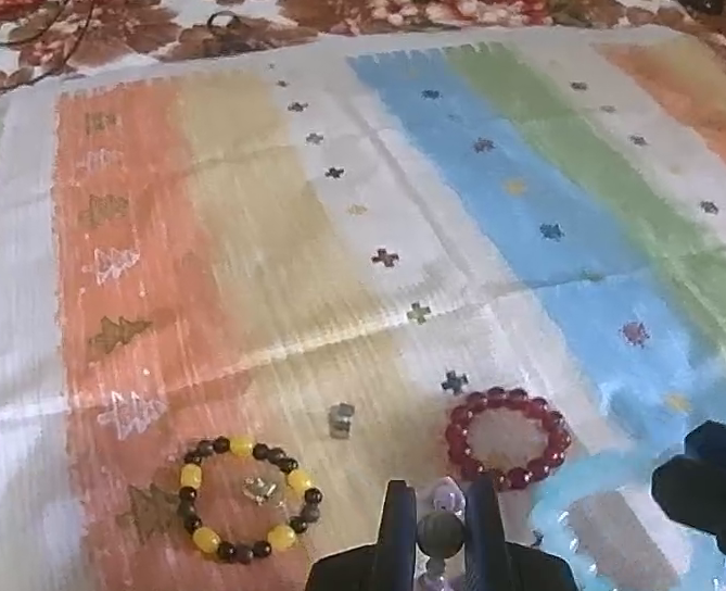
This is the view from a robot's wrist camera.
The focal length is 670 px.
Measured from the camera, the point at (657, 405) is 399 mm away.
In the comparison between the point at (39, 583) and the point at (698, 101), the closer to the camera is the point at (39, 583).
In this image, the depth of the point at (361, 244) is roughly 490 mm.
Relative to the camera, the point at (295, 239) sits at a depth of 493 mm.
